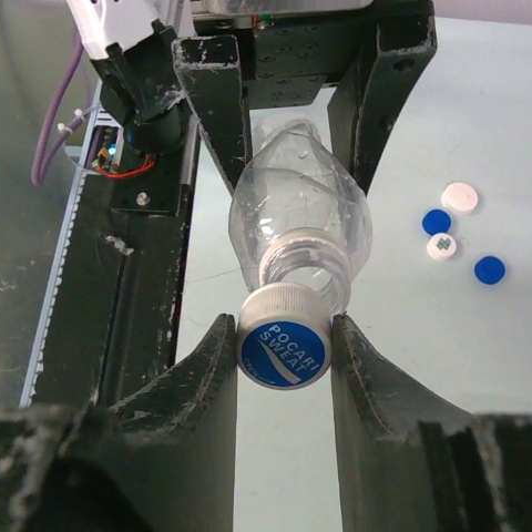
### If some code reports x(the bottle near column 299, row 211) > x(the blue cap near column 489, row 268) for this photo, which way across the image, right or left, does its x-axis run?
left

### Turn this picture upside down. Is the blue cap near column 489, row 268 then on the left or right of the bottle near column 299, row 211?
left

